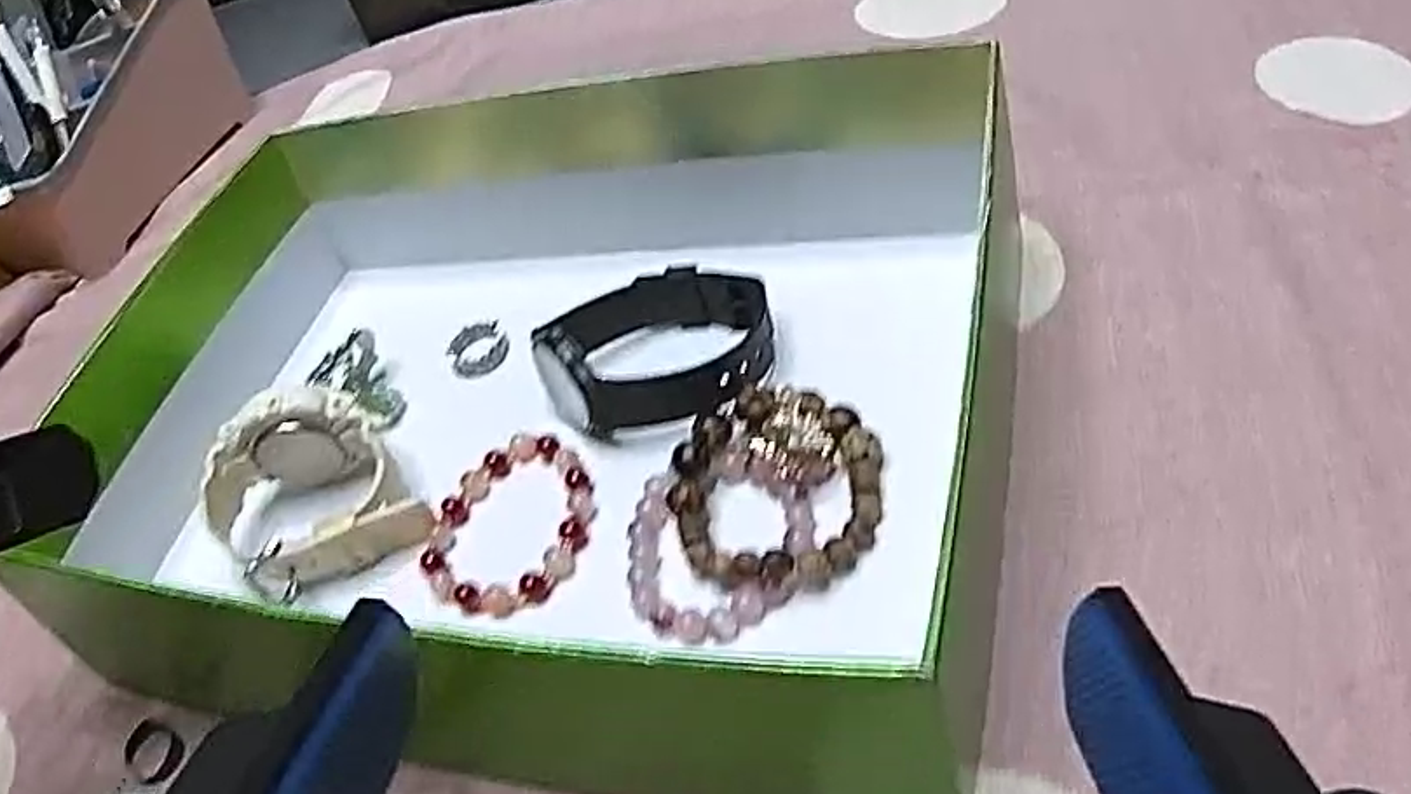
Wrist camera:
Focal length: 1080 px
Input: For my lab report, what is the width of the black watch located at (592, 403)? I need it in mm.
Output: Maybe 72 mm.
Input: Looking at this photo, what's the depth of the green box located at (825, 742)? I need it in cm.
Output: That's 18.4 cm.
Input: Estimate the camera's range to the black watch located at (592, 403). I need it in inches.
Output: Close to 12.1 in.
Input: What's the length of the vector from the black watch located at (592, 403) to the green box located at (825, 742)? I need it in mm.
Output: roughly 146 mm
